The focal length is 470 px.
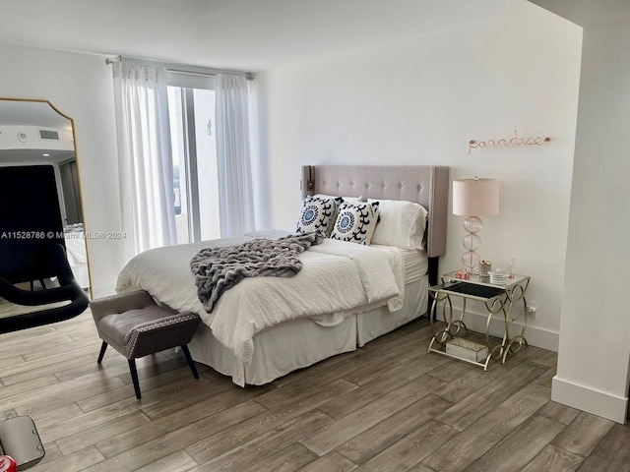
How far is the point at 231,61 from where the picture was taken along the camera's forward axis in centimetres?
500

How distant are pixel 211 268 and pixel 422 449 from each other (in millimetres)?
1642

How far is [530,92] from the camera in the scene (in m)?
3.39

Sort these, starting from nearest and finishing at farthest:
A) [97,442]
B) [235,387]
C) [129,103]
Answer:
[97,442]
[235,387]
[129,103]

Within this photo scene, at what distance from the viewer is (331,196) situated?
15.6 ft

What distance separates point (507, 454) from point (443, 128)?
2.58m

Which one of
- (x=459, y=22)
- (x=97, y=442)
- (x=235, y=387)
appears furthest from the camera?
(x=459, y=22)

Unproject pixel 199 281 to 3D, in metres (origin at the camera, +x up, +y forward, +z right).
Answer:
(-0.29, 3.03, -0.74)

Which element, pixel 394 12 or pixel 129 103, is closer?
pixel 394 12

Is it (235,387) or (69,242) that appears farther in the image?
(69,242)

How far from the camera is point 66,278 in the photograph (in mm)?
1029

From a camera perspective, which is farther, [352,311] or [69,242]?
[69,242]

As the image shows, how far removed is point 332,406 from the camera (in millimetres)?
2729

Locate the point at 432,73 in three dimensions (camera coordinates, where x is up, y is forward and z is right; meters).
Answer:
(1.37, 3.96, 0.99)

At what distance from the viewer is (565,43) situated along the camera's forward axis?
317 cm

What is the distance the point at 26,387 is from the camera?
3039 millimetres

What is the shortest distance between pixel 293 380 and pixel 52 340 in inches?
83.9

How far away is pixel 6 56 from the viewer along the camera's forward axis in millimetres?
4195

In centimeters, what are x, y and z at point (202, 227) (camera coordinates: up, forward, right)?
(11, 611, -146)

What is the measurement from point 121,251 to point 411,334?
3.11 m

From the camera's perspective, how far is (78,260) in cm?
446

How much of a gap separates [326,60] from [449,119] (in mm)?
1619

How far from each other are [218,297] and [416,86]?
253 cm
